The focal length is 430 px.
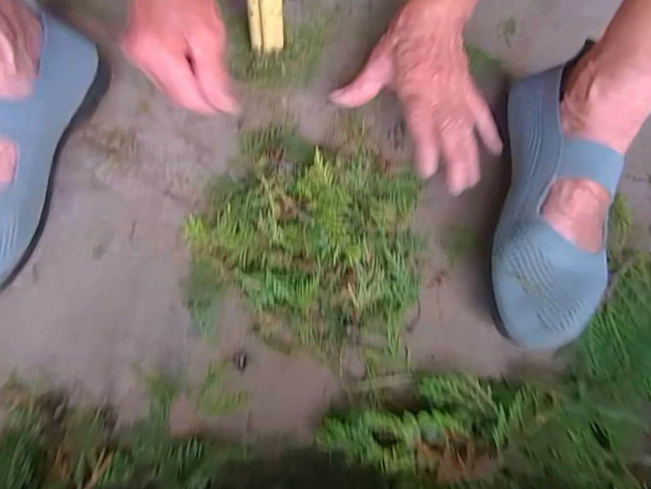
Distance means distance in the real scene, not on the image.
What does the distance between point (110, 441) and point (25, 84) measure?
25.3 centimetres

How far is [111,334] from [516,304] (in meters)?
0.289

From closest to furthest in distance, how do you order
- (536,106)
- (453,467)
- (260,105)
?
(453,467) < (536,106) < (260,105)

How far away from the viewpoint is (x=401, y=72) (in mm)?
338

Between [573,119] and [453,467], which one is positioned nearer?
[453,467]

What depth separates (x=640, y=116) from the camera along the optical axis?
10.90 inches

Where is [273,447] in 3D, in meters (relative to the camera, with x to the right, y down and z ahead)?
(-0.035, 0.136, 0.289)

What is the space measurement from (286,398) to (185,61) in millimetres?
248

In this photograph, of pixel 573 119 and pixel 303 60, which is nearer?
pixel 573 119

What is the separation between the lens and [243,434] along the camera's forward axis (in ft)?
0.958

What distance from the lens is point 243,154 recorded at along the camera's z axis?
1.233ft

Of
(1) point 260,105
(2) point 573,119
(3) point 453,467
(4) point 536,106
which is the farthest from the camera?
(1) point 260,105

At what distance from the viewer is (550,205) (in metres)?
0.292

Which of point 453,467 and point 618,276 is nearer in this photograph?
point 453,467

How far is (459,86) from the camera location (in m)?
0.350

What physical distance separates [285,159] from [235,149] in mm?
54

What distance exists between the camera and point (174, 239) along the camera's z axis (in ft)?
1.157

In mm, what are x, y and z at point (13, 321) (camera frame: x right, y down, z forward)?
(-229, 57, 326)

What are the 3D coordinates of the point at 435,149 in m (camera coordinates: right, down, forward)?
(0.083, -0.072, 0.320)

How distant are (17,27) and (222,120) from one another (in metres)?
0.154

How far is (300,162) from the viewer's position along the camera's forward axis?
35.9 centimetres

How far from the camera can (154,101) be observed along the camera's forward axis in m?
0.406

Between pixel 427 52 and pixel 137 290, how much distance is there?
0.964 feet
